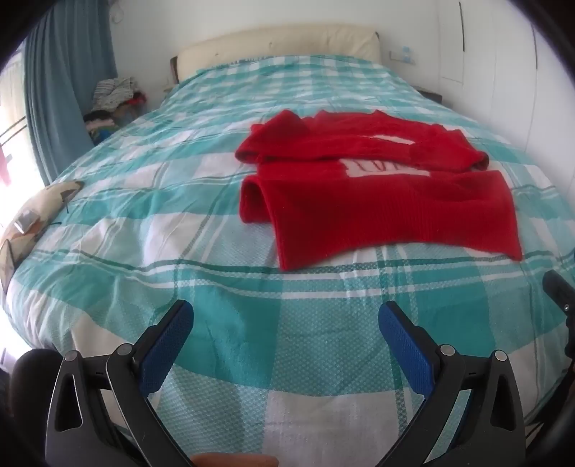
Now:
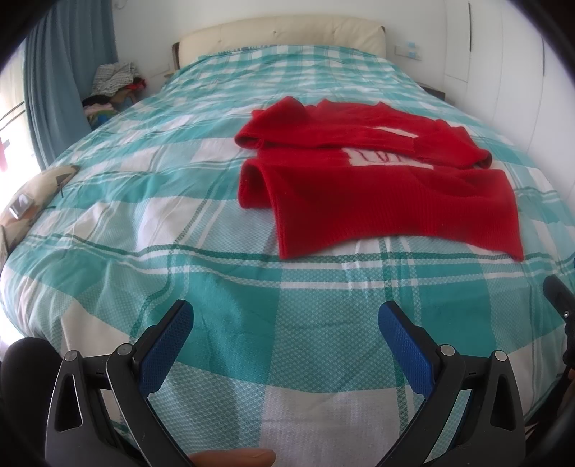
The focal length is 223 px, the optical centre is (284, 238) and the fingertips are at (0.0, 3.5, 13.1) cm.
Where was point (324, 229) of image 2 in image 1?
[321, 241]
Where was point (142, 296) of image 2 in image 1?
[150, 309]
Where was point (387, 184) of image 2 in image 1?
[382, 194]
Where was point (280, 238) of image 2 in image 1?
[280, 251]
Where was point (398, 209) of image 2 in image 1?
[394, 218]
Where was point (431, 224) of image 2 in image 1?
[428, 230]
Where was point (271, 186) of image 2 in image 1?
[269, 201]
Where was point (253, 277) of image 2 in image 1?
[256, 289]
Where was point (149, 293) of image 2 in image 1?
[157, 306]
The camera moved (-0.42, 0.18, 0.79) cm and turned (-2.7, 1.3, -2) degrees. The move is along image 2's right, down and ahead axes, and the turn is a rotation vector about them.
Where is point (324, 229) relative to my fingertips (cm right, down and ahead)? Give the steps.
In image 1: (321, 241)
Lens distortion: small
With the camera's turn undone = (321, 241) rotated by (2.7, -1.3, 2) degrees = (316, 232)
Shift in x = 316 - 324 = -8 px, too small to triangulate
Depth by eye ~ 16.9 cm
Right of the camera = (x - centre x) * depth / focal length = (324 - 284) * 16.9 / 223 = 3.0 cm
Down from the camera = (y - centre y) * depth / focal length = (229 - 238) * 16.9 / 223 = -0.7 cm
Offset = (right, down, depth) - fingertips = (3.0, -0.7, 16.9) - (0.0, 3.5, 13.1) = (3.0, -4.2, 3.8) cm
Between the fingers? no
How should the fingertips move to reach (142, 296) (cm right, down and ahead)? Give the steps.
In image 1: (150, 309)
Lens distortion: too large to triangulate
Depth by eye ~ 13.9 cm
Right of the camera ~ -10.7 cm
Down from the camera ~ 4.4 cm
Offset = (right, down, depth) - fingertips = (-10.7, 4.4, 13.9) - (0.0, 3.5, 13.1) = (-10.7, 0.9, 0.8) cm
Between the fingers? no
